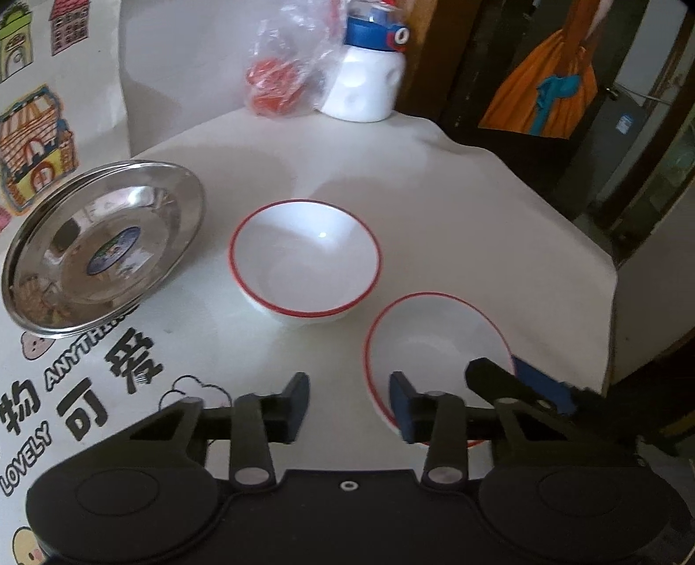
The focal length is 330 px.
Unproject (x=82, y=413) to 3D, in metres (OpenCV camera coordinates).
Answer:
(-0.155, 0.073, 0.134)

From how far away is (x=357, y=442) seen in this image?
16.4 centimetres

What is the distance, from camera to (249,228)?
19.6 cm

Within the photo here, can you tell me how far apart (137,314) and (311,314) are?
4.66 inches

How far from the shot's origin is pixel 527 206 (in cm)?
34.6

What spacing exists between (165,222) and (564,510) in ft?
0.81

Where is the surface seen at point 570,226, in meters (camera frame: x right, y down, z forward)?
(0.286, -0.076, 0.351)

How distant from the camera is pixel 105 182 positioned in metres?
0.21

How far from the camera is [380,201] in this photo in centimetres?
29.0

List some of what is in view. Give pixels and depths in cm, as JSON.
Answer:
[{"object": "blue cap", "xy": [369, 34], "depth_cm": 29.0}]

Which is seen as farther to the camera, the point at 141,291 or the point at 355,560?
the point at 141,291

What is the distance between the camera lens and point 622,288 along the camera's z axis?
1.10m

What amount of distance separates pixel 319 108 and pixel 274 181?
15.8 centimetres

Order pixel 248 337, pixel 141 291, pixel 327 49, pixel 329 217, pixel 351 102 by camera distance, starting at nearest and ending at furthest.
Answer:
pixel 141 291
pixel 248 337
pixel 329 217
pixel 327 49
pixel 351 102

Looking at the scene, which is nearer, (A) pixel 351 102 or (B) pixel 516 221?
(B) pixel 516 221

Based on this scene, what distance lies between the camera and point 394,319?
18.2cm

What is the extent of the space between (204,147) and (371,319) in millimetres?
250

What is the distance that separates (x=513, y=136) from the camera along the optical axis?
788 mm
